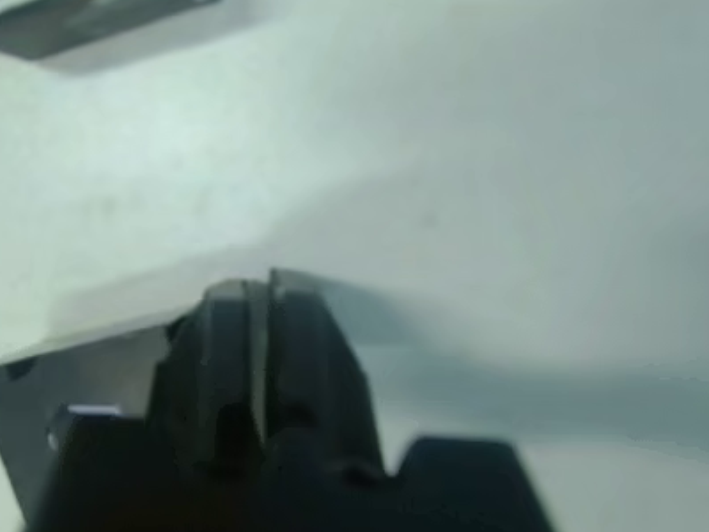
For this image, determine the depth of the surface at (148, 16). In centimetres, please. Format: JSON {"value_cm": 10.3}
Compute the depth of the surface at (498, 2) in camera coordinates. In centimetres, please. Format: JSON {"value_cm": 10.0}
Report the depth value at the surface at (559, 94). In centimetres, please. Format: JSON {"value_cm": 10.1}
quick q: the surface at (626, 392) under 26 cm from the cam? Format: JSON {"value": true}
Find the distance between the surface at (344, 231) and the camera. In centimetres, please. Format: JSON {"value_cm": 10.8}
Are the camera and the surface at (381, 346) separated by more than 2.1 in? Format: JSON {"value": true}
